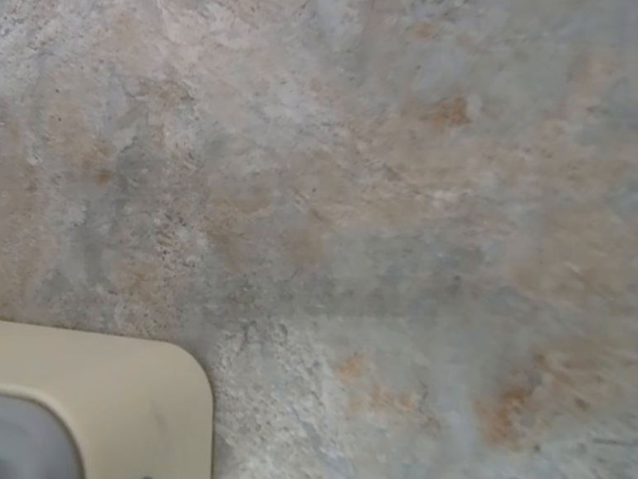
camera depth of point (433, 415) = 5.4 in
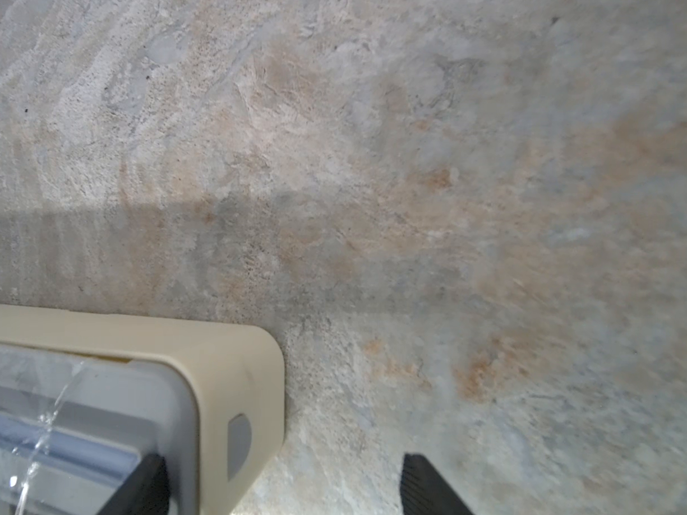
camera depth of point (233, 104) = 6.2 in
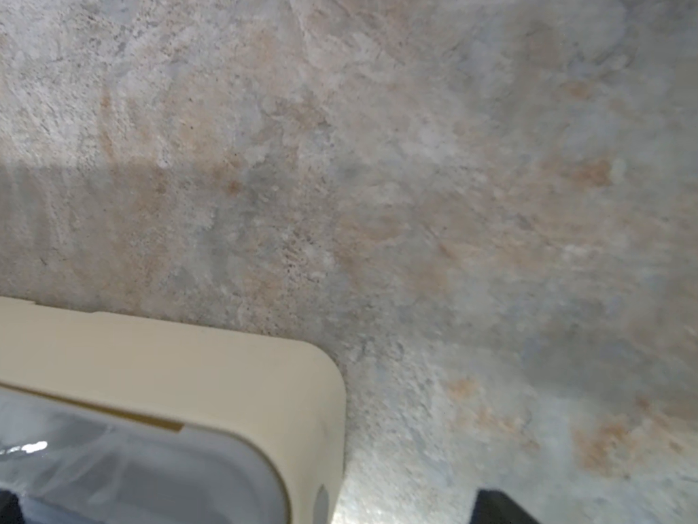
camera depth of point (9, 435) = 3.5 in
